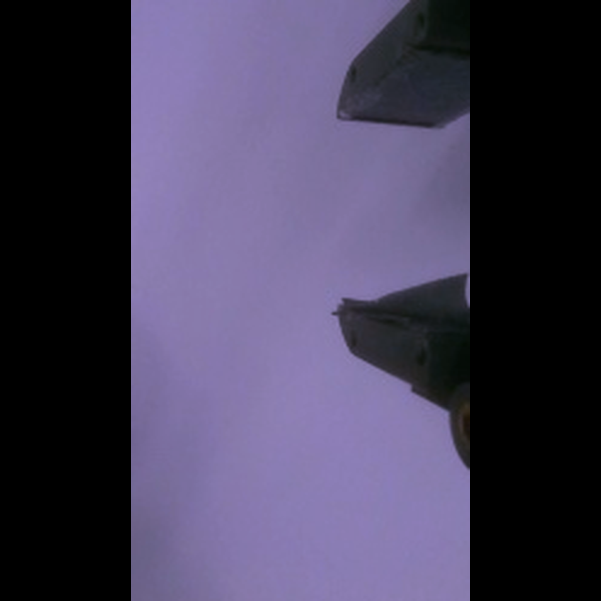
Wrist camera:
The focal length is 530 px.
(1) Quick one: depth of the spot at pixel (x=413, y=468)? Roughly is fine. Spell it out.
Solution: fifteen centimetres
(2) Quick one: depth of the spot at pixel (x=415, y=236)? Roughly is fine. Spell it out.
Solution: fourteen centimetres
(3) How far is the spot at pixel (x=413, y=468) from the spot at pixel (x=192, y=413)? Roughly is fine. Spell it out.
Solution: eight centimetres
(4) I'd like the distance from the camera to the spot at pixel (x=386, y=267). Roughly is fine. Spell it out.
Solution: fifteen centimetres
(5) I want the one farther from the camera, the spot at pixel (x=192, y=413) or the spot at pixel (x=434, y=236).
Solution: the spot at pixel (x=192, y=413)
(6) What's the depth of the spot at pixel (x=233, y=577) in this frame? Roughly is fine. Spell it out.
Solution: nineteen centimetres
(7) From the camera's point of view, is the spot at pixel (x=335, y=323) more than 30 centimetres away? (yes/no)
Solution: no
